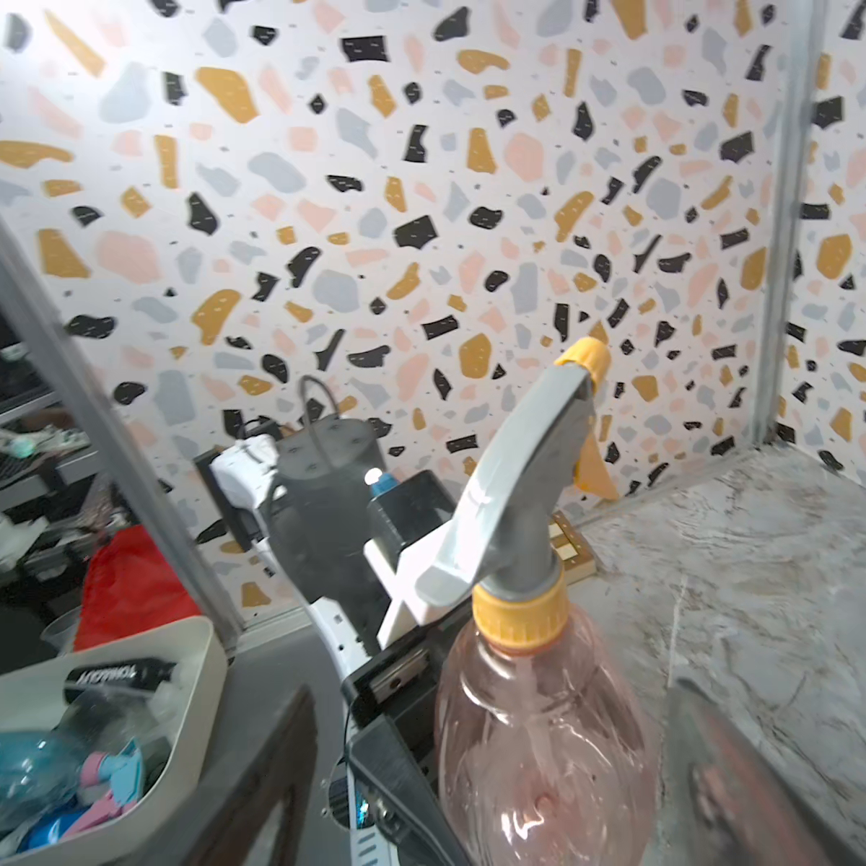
Q1. Is the pink bottle @ 540,751 right of the gripper or left of it?
a) right b) left
A1. a)

Q2. Given the gripper's current pointing direction, how far ahead of the fingertips is the pink bottle @ 540,751?
a) 0.005 m b) 0.016 m c) 0.009 m d) 0.029 m
A2. d)

Q3. How far should the fingers shift up or down, in the wrist frame, to be in line with the pink bottle @ 540,751?
a) 0.060 m down b) 0.060 m up
A3. a)

